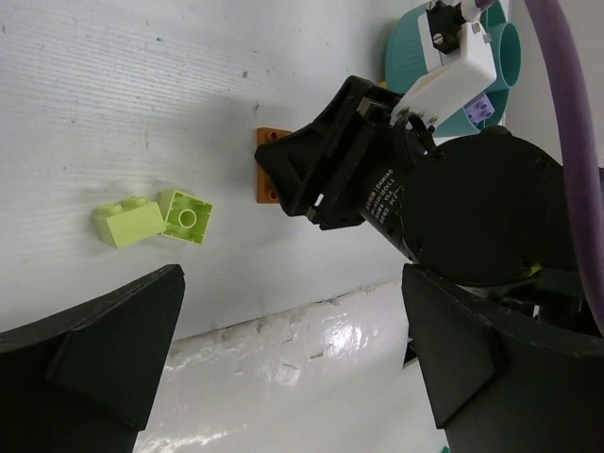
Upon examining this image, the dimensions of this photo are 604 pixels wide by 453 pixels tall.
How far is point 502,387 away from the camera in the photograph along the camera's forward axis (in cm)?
7.5

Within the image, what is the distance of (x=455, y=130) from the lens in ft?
1.28

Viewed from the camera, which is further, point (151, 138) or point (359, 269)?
point (359, 269)

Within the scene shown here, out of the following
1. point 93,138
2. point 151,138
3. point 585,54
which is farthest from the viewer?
point 585,54

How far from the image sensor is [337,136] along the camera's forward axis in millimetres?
224

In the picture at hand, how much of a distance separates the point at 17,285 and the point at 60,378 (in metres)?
0.17

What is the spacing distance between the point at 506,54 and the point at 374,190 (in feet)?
0.96

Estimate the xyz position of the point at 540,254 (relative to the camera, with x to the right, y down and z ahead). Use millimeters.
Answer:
(89, 8, 138)

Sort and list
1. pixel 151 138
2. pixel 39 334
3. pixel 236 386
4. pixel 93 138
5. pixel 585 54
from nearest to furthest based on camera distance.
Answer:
pixel 39 334 < pixel 93 138 < pixel 151 138 < pixel 236 386 < pixel 585 54

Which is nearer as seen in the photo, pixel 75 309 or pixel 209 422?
pixel 75 309

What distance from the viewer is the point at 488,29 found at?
0.36 m

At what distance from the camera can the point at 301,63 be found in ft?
1.11

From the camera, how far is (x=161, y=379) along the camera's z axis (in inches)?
10.64

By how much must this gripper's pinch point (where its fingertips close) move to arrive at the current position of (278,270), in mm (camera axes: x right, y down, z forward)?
(-18, 19, 191)

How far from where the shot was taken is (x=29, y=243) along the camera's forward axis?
0.21m

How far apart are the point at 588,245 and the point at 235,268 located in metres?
0.25

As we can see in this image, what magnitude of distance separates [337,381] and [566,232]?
0.32m

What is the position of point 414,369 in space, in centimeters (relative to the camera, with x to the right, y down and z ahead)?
(15.7, 19.6, 52.4)

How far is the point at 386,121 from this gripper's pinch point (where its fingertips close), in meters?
0.12

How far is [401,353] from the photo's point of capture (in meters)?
0.49

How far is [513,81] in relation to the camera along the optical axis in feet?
1.27

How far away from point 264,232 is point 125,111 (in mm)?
143

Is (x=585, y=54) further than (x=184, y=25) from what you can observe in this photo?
Yes

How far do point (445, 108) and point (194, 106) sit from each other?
0.17 meters

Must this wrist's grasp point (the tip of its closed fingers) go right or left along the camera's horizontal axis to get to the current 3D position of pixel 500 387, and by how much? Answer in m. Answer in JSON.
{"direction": "right", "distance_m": 0.047}

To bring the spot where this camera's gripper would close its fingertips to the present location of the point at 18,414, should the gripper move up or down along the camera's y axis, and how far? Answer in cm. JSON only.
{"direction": "down", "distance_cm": 1.7}

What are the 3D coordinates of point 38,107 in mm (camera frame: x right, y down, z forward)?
(-152, -71, 208)
